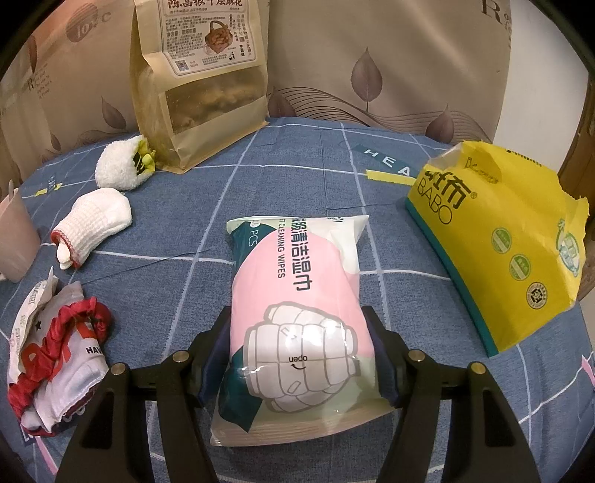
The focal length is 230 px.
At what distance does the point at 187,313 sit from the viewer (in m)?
0.119

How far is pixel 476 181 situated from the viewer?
11.9cm

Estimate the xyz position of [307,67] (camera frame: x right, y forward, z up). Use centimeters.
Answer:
(1.7, 26.3, 28.2)

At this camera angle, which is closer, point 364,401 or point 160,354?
point 364,401

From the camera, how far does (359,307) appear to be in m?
0.094

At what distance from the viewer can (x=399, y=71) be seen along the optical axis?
0.245m

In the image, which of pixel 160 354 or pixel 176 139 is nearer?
pixel 160 354

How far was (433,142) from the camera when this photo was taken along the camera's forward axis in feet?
1.018

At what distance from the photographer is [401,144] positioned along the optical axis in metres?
0.284

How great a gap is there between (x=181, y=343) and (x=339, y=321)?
0.284 feet

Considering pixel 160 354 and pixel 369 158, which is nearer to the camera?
pixel 160 354

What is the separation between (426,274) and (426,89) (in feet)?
1.056

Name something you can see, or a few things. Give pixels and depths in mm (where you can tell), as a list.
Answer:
- yellow tissue pack (502, 260)
- brown snack bag (201, 86): 175 mm
- fluffy white sock (119, 167): 169 mm

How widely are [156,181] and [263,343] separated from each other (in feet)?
0.719

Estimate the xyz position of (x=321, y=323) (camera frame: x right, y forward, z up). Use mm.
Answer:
(10, 84, -27)

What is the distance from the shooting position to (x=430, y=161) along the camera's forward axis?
0.522 feet

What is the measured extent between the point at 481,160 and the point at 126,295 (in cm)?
28.4

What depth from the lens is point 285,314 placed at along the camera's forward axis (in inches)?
3.43
